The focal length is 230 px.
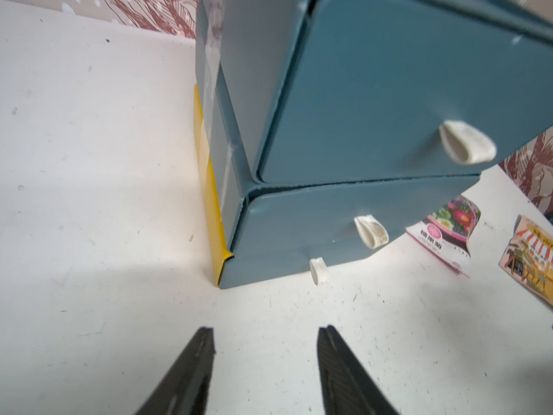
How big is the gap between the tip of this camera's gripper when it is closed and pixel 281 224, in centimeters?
5.9

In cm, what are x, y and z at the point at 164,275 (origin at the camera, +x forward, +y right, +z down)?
(21.4, -10.5, 5.9)

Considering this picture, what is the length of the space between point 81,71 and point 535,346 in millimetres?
692

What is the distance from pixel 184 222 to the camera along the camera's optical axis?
24.7cm

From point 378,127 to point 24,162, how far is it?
1.086ft

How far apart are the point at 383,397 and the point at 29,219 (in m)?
0.293

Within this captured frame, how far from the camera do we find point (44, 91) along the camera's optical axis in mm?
283

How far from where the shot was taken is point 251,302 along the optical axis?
225mm

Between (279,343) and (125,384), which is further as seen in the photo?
(279,343)

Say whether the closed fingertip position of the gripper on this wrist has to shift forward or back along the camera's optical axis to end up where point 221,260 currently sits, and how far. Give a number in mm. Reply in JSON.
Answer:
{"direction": "forward", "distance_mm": 78}

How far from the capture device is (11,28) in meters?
0.325

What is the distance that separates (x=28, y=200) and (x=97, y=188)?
0.182 ft

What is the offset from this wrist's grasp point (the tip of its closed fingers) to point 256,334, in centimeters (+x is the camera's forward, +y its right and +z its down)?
(11.7, -1.4, 5.9)

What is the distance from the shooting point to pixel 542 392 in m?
0.272

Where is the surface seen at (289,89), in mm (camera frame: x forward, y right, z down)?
(71, 4, -34)

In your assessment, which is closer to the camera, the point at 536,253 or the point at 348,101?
the point at 348,101

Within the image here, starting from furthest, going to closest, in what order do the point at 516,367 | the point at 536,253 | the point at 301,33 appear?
1. the point at 536,253
2. the point at 516,367
3. the point at 301,33

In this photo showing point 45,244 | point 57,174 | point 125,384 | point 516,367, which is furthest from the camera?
point 516,367

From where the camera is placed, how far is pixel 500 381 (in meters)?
0.263

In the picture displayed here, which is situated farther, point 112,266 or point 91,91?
point 91,91

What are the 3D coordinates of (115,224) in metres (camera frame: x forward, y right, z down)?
(0.224, -0.160, 0.016)

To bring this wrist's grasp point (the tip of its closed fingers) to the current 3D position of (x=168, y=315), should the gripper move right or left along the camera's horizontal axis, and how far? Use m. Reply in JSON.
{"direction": "left", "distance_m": 0.090}

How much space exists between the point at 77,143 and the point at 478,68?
351 millimetres

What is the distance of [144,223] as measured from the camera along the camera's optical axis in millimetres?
233

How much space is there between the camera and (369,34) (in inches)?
2.63

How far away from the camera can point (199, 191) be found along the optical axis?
27.4 cm

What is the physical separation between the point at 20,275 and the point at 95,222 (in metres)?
0.063
